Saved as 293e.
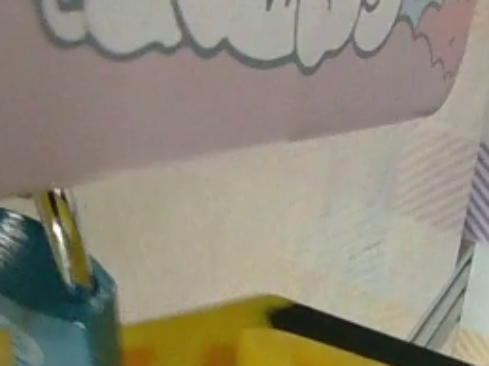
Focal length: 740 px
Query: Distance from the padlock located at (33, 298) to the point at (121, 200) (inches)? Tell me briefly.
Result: About 4.1 inches.
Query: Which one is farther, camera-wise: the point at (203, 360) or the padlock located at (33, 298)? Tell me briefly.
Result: The point at (203, 360).
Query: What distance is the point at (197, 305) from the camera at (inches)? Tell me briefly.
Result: Close to 9.8 inches.
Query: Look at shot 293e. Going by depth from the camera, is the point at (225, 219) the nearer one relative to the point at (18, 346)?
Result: no
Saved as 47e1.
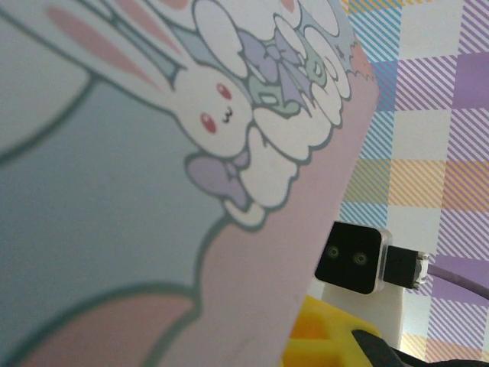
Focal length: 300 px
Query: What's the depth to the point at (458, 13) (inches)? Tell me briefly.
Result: That's 19.1 inches.
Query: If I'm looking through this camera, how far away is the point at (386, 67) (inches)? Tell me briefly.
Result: Maybe 21.2 inches.
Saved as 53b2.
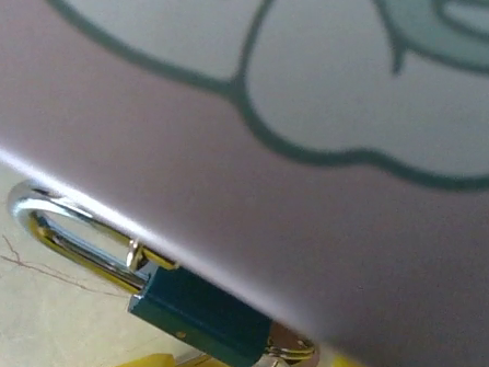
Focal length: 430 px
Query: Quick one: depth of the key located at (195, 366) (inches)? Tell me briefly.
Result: Its depth is about 3.7 inches.
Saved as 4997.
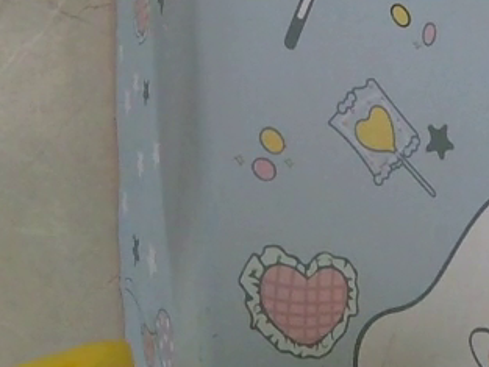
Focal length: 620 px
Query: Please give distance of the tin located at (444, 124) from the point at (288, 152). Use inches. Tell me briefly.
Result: Looks like 1.2 inches.
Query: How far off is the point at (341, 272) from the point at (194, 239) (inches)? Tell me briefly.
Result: roughly 0.9 inches
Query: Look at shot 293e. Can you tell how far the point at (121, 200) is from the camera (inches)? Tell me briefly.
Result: I'd say 7.6 inches.
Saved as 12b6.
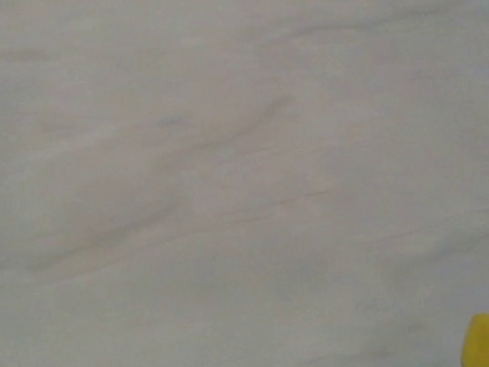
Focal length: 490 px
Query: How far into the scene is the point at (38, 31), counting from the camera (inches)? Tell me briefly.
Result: Roughly 13.0 inches from the viewpoint.
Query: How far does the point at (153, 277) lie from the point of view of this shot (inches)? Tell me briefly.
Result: Roughly 9.9 inches from the viewpoint.
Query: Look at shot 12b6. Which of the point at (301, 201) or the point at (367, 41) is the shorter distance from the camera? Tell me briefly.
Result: Closer: the point at (301, 201)
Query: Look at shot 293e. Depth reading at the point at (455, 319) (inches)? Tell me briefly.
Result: 27.7 inches or so.
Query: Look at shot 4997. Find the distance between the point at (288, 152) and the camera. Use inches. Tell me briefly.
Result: The camera is 3.6 inches from the point at (288, 152).
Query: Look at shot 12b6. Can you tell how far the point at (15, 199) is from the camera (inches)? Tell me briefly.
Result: It's about 10.5 inches away.
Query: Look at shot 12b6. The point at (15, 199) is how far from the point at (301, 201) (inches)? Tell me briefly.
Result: Just about 6.3 inches.
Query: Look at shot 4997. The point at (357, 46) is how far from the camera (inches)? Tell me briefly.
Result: 3.7 inches.
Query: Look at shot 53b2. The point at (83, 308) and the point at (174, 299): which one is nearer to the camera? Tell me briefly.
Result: I'd say the point at (174, 299).
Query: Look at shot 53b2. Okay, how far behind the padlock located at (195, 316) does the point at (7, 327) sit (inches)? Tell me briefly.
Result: Approximately 0.9 inches.
